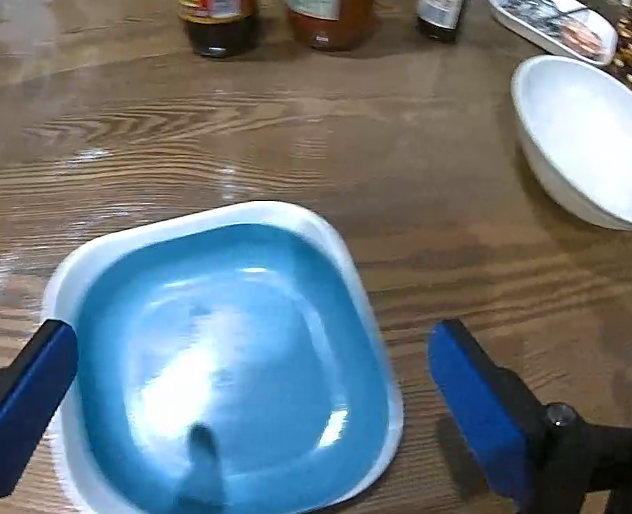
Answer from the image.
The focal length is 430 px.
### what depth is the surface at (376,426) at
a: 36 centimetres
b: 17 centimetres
b

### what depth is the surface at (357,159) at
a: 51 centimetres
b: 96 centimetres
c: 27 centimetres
c

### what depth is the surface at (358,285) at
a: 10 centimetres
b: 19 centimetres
b

